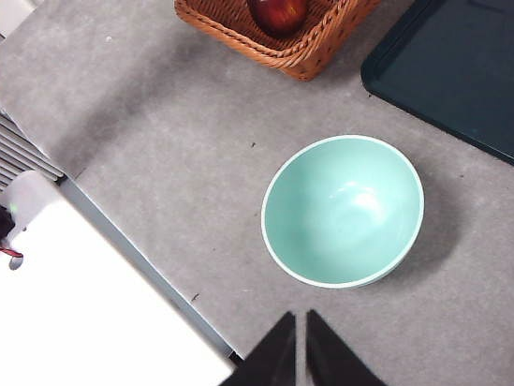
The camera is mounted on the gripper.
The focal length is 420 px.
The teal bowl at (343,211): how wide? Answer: 12.0 cm.
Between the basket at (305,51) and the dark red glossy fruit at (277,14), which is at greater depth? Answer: The dark red glossy fruit.
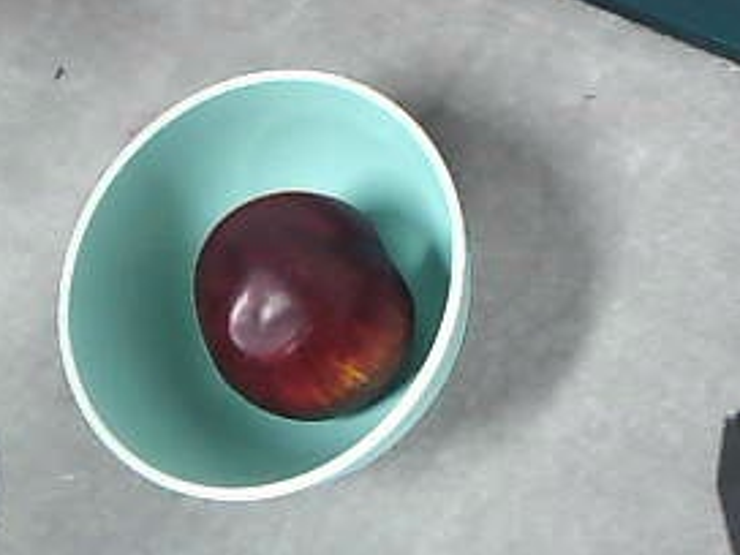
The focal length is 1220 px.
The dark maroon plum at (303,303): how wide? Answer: 6.0 cm.
